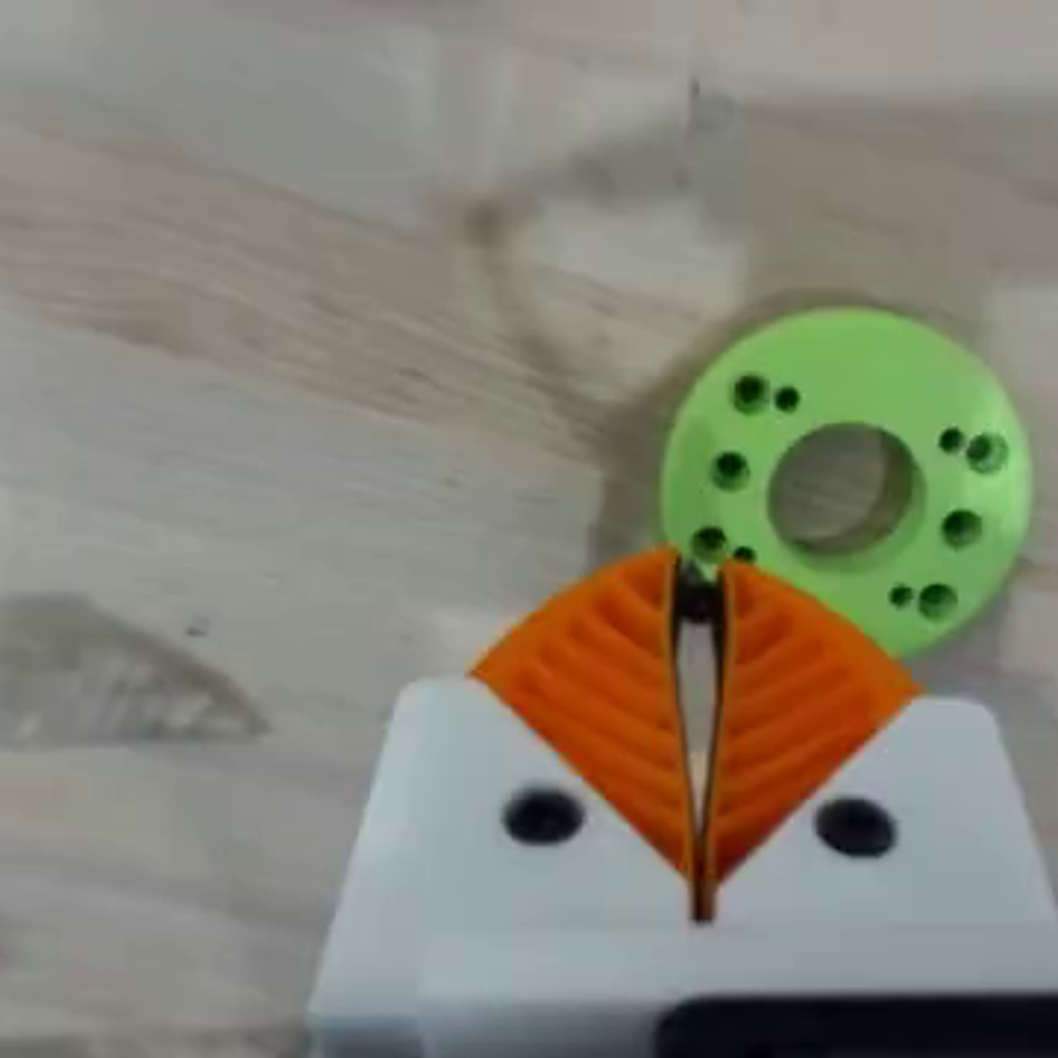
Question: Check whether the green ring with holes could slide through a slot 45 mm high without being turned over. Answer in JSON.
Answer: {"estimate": true}

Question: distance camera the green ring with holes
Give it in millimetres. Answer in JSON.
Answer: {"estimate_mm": 265}

